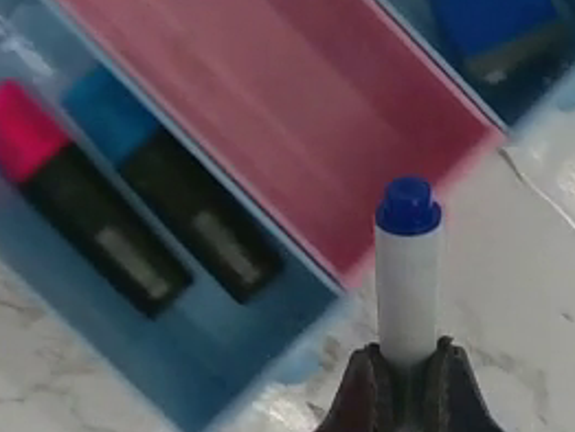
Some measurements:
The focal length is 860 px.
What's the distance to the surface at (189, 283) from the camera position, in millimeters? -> 352 mm
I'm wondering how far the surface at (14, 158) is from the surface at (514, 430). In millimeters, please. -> 230 mm
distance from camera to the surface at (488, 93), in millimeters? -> 339 mm
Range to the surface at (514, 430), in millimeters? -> 358 mm
